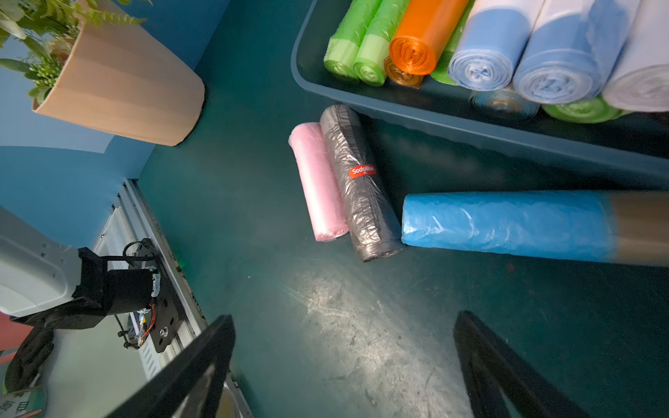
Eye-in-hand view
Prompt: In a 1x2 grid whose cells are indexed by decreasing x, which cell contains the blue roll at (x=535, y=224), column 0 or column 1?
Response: column 0

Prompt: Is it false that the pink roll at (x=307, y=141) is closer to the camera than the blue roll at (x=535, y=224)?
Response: yes

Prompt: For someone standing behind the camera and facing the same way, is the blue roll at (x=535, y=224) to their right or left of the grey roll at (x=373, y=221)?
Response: right

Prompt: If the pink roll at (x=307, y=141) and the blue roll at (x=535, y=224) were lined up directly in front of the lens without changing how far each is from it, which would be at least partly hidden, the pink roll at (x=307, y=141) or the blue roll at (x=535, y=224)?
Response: the pink roll

